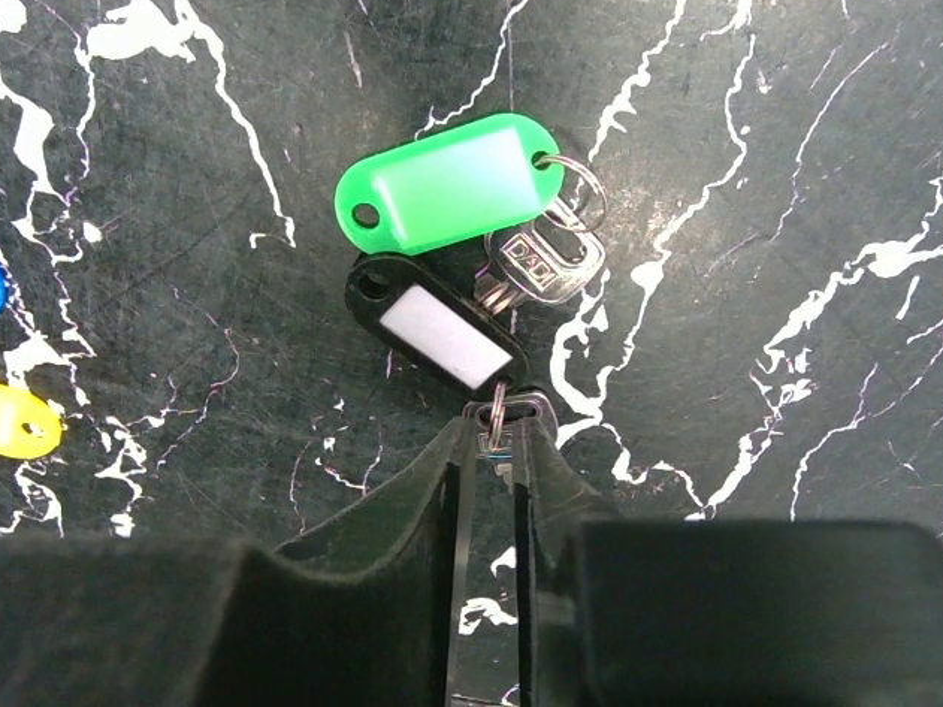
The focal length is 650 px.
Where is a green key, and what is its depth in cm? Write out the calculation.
Pixel: (459, 184)
Endpoints: (432, 135), (465, 239)
Size in the image = sqrt((465 - 432)**2 + (239 - 135)**2) = 109 px
Physical size ~ 2.2 cm
Depth = focal length * physical size / size in the image = 650 * 2.2 / 109 = 13.1 cm
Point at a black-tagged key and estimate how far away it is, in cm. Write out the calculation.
Pixel: (405, 307)
Endpoints: (354, 268), (513, 385)
Size in the image = sqrt((513 - 354)**2 + (385 - 268)**2) = 197 px
Physical size ~ 4.7 cm
Depth = focal length * physical size / size in the image = 650 * 4.7 / 197 = 15.5 cm
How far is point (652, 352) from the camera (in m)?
0.160
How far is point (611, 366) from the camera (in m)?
0.162
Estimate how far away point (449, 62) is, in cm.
12.4
